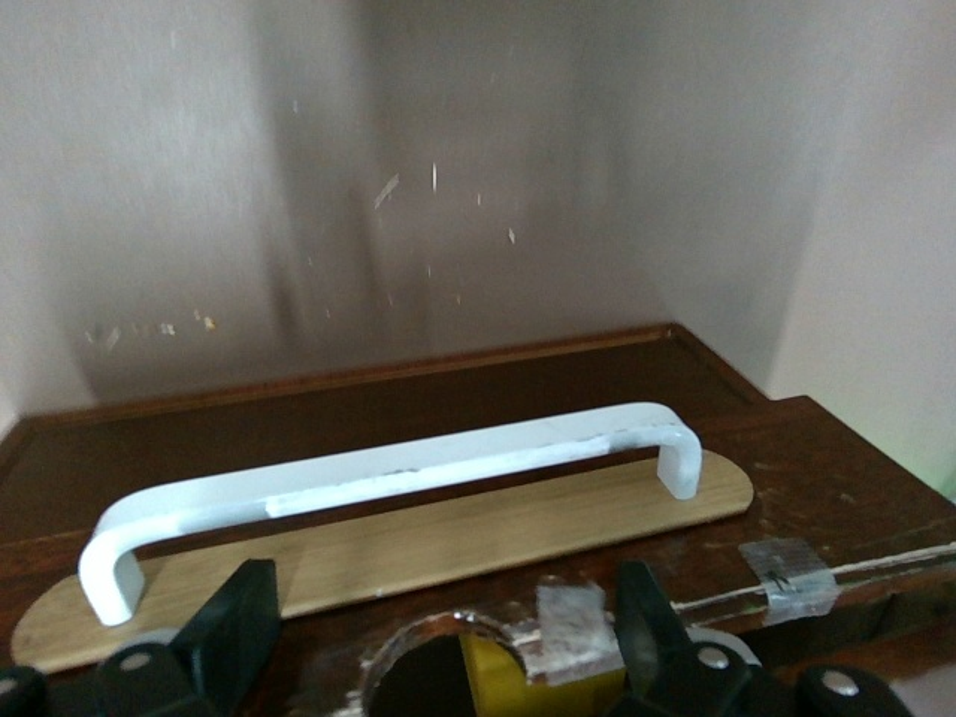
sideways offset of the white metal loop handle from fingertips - left 6.9 centimetres
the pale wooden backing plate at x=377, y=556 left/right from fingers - left 2.0 centimetres
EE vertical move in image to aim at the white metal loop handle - up
